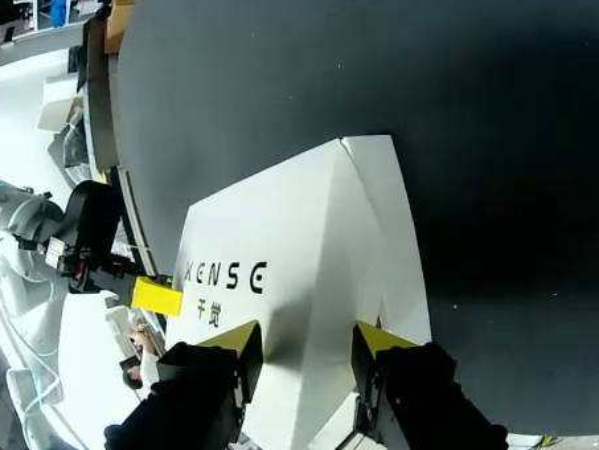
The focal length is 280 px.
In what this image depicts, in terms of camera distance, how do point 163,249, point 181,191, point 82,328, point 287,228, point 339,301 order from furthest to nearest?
point 82,328 → point 163,249 → point 181,191 → point 287,228 → point 339,301

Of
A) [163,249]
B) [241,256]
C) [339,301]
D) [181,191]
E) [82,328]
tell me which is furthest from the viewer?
[82,328]

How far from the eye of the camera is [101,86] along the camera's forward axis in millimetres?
1434

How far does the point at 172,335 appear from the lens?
23.1cm

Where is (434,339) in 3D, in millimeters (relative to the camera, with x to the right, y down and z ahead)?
(85, 73, 151)

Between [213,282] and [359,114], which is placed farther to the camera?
[213,282]

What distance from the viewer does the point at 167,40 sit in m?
0.302

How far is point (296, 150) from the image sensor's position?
19.0 centimetres

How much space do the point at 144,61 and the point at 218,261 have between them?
1.474ft

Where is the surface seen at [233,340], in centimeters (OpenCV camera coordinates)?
(-2.4, 4.2, 9.3)

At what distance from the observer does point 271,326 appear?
0.122 meters

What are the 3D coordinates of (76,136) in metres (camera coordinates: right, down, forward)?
(-2.304, -0.880, 2.067)

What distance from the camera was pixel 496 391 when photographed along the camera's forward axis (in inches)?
4.81

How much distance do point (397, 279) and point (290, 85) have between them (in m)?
0.142

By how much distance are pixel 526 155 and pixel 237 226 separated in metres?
0.165

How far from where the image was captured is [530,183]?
0.091 m

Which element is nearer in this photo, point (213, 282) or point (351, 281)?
point (351, 281)

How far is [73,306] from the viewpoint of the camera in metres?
2.214

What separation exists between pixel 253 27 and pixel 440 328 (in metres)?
0.257

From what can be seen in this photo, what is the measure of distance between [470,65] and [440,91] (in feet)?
0.068

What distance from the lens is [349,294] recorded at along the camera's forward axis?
0.376 feet

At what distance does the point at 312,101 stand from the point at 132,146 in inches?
22.57
